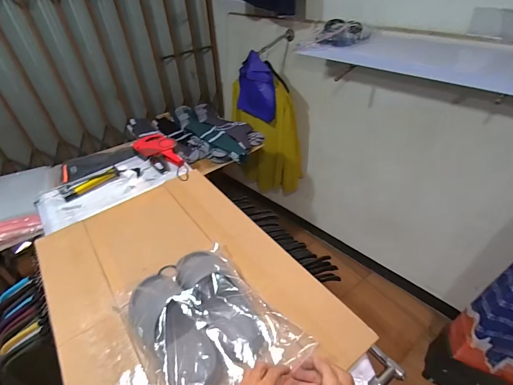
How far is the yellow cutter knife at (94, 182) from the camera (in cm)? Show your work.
Opposite edges: (63, 196), (120, 170)
Real size across the view ~ 21.2 cm
Size in the image = sqrt((120 - 63)**2 + (196 - 170)**2) = 63 px
Focal length ~ 300 px
Distance from the camera = focal length * real size / size in the image = 300 * 21.2 / 63 = 101.0 cm
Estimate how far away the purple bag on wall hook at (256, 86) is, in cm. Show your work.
Opposite edges: (256, 51), (256, 118)
Real size across the view ~ 35.9 cm
Size in the image = 118 - 51 = 67 px
Distance from the camera = focal length * real size / size in the image = 300 * 35.9 / 67 = 160.7 cm
